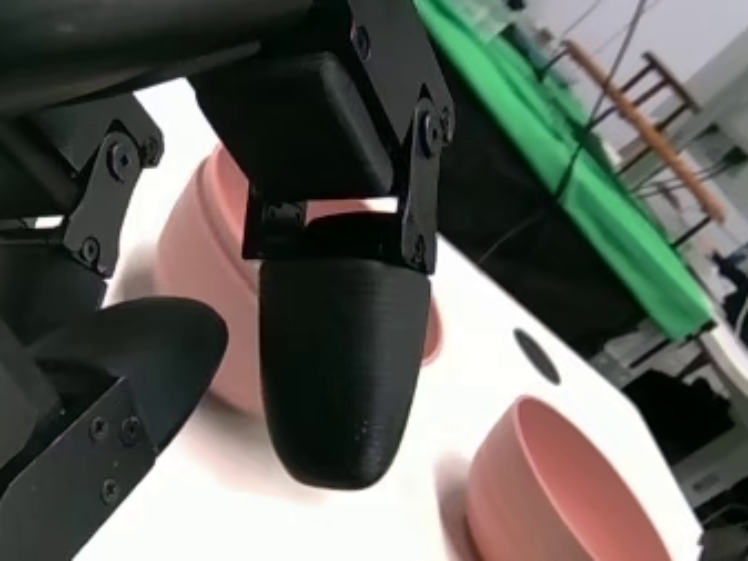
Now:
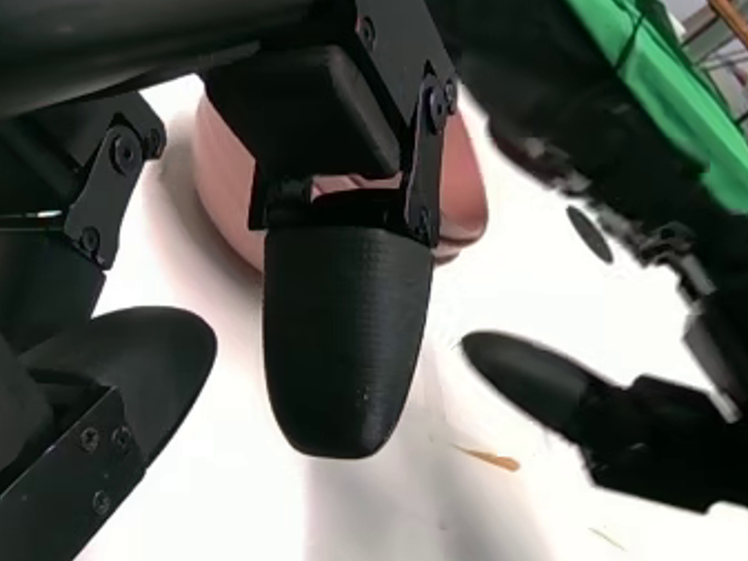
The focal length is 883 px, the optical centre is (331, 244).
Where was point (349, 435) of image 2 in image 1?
moved
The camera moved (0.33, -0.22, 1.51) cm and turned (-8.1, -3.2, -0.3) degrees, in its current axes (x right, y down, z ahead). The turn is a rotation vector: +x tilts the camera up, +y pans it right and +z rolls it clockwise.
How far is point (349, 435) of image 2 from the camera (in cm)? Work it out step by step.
Same point in image 1: it moved, so can't triangulate
Depth ≈ 12.7 cm
